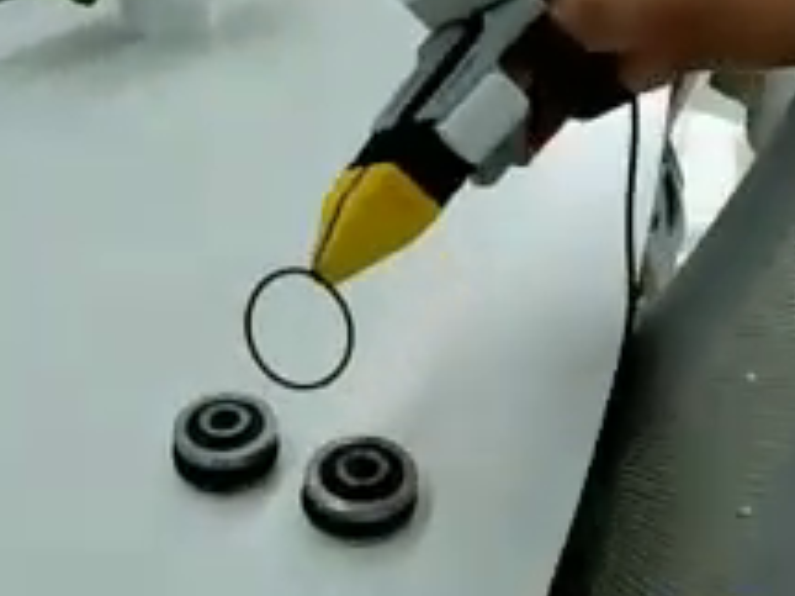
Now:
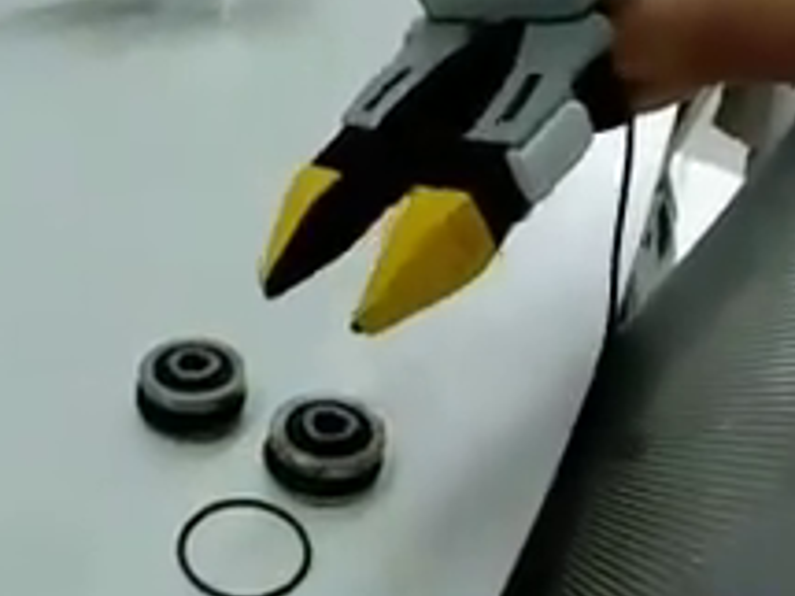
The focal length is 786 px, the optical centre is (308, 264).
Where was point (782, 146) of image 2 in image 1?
[777, 135]
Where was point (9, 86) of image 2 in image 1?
[6, 138]
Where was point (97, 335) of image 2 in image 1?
[116, 389]
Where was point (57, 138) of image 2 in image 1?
[60, 190]
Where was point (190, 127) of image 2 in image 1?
[190, 163]
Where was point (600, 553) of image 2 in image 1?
[630, 561]
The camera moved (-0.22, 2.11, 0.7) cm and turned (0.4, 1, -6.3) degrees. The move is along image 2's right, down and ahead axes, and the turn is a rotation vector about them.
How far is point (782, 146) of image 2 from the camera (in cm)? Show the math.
Same point in image 1: (777, 135)
Lens distortion: too large to triangulate
Depth ~ 32.4 cm
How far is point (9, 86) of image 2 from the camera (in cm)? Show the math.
Same point in image 1: (6, 138)
Lens distortion: too large to triangulate
Depth ~ 66.1 cm
